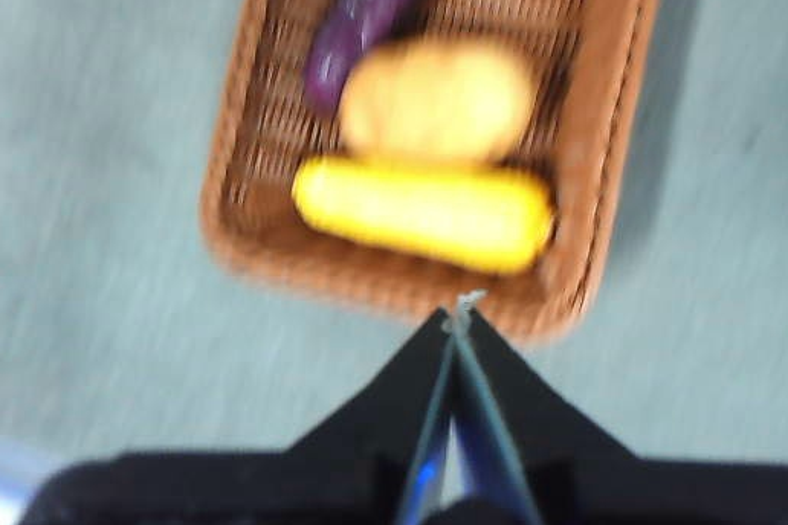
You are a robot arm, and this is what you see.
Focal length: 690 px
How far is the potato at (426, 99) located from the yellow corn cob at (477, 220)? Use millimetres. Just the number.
60
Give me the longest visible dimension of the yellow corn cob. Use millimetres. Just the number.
127
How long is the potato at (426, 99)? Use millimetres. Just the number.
90
